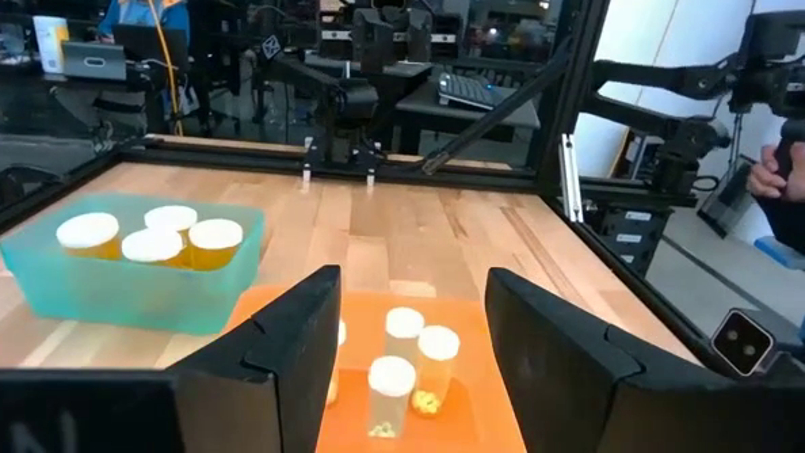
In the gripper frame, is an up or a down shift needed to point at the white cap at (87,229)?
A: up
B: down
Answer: B
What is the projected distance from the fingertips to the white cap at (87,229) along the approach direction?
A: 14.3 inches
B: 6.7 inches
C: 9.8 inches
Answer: C
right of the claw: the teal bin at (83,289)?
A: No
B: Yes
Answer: A
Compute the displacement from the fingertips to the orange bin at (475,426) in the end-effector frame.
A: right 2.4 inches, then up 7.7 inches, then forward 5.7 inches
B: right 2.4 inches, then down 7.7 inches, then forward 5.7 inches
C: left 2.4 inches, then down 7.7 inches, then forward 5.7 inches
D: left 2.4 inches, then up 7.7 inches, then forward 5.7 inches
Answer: B
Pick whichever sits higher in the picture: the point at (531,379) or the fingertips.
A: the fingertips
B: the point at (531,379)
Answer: A
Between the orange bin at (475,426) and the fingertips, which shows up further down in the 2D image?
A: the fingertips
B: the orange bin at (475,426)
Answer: B
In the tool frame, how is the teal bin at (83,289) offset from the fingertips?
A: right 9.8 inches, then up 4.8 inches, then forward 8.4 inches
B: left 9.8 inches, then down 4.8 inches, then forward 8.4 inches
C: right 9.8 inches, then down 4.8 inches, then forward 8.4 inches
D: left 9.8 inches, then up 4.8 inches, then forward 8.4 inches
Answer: B
